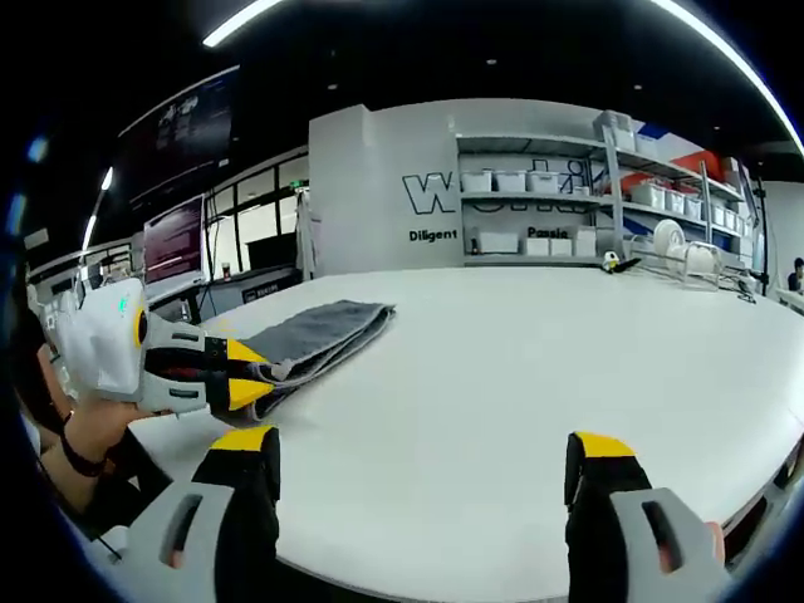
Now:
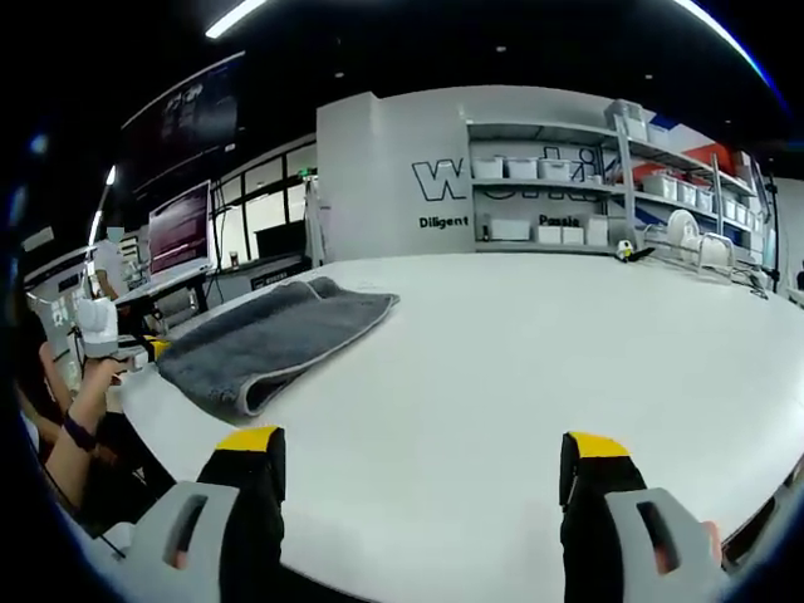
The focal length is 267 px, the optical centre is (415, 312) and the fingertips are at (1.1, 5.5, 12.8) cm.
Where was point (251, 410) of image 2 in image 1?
[258, 416]
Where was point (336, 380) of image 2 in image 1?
[336, 389]
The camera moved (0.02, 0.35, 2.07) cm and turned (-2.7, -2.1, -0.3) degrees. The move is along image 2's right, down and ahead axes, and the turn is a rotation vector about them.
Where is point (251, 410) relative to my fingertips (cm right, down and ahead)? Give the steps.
Match in image 1: (258, 416)
Lens distortion: too large to triangulate
Estimated depth ≈ 20.0 cm
Right of the camera ≈ -15.0 cm
Down from the camera ≈ 9.0 cm
From the fingertips = (right, down, depth) − fingertips = (-15.0, 9.0, 20.0) − (1.1, 5.5, 12.8) = (-16.1, 3.5, 7.2) cm
Between the fingers? no
